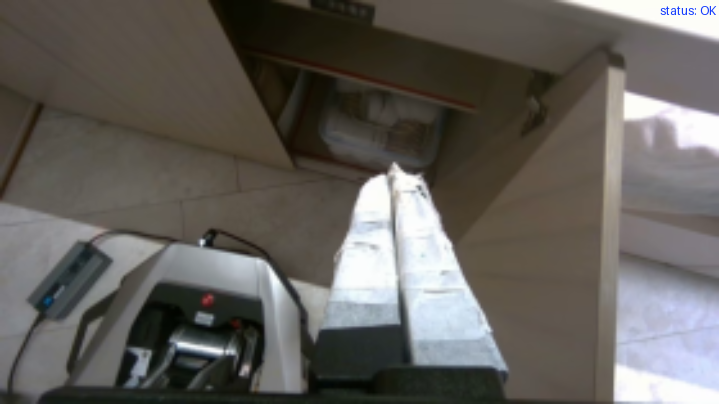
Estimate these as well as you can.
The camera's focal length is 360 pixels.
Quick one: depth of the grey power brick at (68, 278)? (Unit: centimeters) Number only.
105.5
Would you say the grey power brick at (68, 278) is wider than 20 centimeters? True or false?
false
